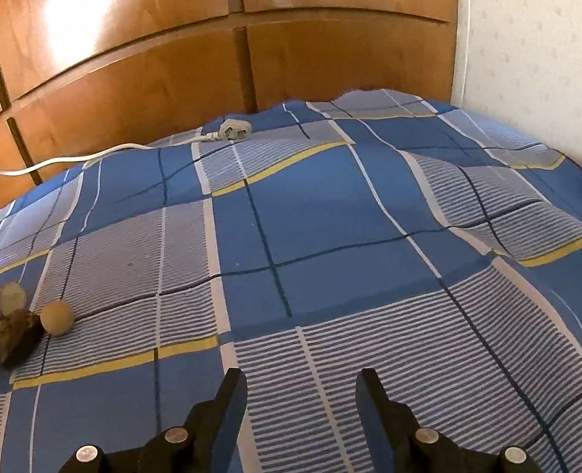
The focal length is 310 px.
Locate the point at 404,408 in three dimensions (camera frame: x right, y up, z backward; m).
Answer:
(0.034, -0.050, -0.077)

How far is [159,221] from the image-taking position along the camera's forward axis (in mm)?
245

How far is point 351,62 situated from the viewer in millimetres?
440

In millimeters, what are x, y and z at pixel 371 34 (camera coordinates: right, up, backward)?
(123, 335, -414)

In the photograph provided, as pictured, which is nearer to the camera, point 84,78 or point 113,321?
point 113,321

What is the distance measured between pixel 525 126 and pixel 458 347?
43.8cm

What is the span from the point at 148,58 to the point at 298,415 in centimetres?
46.4

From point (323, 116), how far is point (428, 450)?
15.76 inches

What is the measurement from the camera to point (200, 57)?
38.3 centimetres

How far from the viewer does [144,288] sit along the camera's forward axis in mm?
188

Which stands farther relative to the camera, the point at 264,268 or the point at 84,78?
the point at 84,78

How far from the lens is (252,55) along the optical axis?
0.402 m

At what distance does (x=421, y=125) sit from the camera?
1.222 feet

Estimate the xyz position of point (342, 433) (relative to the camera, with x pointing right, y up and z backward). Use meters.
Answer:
(0.021, -0.080, -0.107)

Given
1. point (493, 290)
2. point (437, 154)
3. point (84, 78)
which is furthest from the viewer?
point (84, 78)

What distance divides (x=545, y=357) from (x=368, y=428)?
0.333 ft

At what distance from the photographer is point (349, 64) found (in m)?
0.442

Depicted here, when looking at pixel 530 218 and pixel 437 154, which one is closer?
pixel 530 218

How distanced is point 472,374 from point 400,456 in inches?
3.41

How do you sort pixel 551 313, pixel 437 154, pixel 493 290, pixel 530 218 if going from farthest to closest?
pixel 437 154 → pixel 530 218 → pixel 493 290 → pixel 551 313

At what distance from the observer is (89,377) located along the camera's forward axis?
13.6cm

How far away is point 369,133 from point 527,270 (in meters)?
0.246

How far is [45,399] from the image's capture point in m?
0.123
